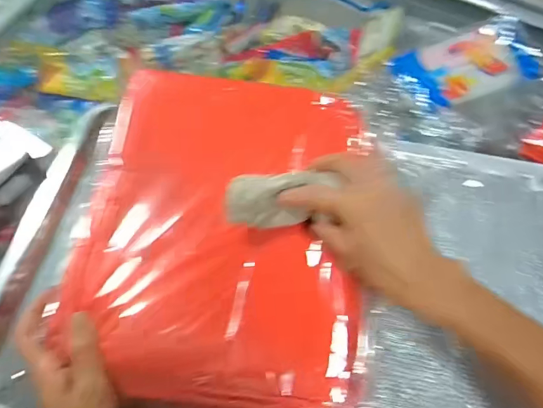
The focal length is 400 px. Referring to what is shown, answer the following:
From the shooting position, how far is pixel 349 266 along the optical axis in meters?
0.347

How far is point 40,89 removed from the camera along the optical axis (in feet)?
2.039

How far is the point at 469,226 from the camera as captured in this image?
1.515ft

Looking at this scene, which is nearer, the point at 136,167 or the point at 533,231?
the point at 136,167

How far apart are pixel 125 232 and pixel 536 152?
0.517 metres

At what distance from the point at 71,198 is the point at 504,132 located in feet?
1.813

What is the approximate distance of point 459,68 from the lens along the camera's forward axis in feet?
1.868

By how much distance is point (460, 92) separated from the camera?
0.565m

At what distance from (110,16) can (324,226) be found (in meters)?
0.569

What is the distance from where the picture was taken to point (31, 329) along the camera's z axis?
32.0 centimetres

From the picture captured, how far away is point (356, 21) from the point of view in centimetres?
72.4

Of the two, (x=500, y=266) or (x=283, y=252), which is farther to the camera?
(x=500, y=266)

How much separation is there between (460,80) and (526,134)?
0.110 m

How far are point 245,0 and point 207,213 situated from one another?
56.3cm

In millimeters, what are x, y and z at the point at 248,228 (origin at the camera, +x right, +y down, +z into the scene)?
(-21, 23, 373)

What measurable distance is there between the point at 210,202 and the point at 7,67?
44.7cm

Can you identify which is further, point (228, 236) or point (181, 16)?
point (181, 16)

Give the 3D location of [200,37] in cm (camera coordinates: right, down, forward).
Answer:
(-11.5, -26.6, 65.3)

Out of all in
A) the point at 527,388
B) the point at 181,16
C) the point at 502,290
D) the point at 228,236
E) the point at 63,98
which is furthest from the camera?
the point at 181,16

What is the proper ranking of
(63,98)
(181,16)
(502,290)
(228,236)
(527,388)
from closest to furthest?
(527,388) < (228,236) < (502,290) < (63,98) < (181,16)

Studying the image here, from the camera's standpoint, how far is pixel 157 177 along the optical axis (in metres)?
0.383

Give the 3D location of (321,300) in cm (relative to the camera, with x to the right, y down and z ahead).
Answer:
(4.3, 8.3, 34.3)

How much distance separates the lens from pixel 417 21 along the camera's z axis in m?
0.717
